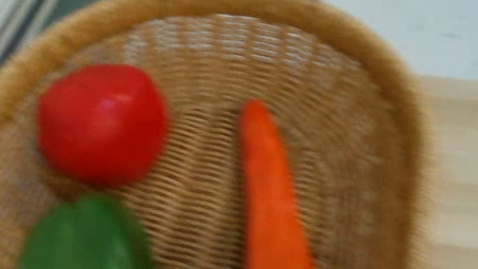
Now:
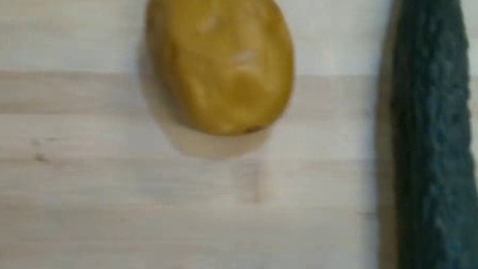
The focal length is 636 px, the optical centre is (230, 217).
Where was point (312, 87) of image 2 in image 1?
out of view
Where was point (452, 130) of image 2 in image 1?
out of view
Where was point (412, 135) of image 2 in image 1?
out of view
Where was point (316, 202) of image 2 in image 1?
out of view
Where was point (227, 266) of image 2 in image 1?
out of view
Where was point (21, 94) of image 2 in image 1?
[465, 263]
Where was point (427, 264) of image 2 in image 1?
out of view
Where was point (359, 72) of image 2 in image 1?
out of view
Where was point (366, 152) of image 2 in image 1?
out of view
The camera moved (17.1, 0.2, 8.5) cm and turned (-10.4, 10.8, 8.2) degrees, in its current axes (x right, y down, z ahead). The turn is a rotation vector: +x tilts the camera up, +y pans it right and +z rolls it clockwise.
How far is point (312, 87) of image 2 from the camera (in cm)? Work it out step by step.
Same point in image 1: out of view, so can't triangulate
Estimated depth: about 33.7 cm
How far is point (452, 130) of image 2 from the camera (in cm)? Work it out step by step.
Same point in image 1: out of view, so can't triangulate
Estimated depth: about 29.1 cm
